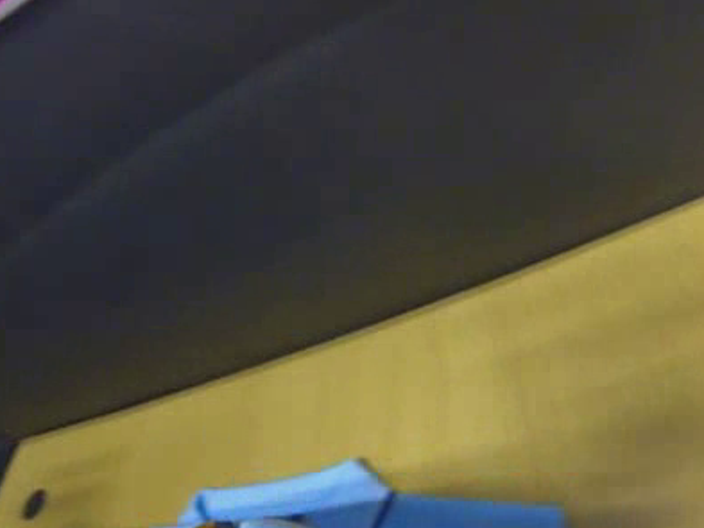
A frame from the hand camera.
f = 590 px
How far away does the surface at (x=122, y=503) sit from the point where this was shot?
499 mm.
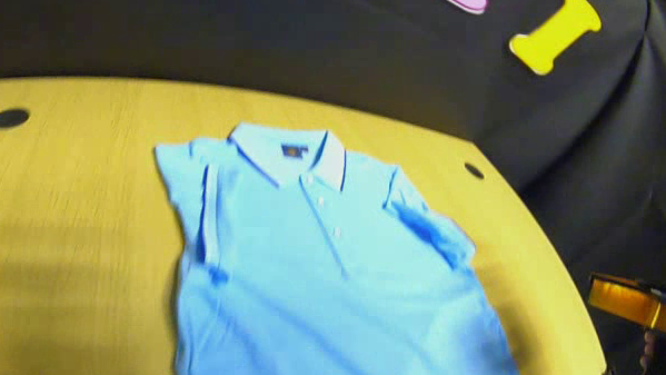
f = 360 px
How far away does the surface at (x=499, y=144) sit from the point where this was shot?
837 mm.
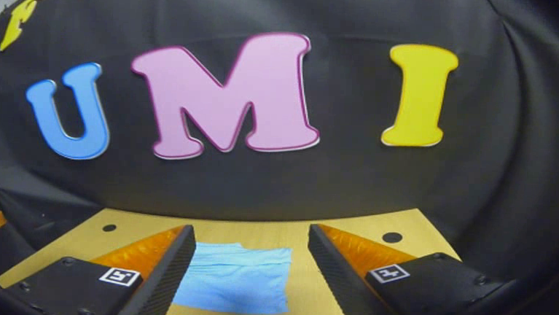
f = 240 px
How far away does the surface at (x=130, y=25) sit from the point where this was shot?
371 mm.
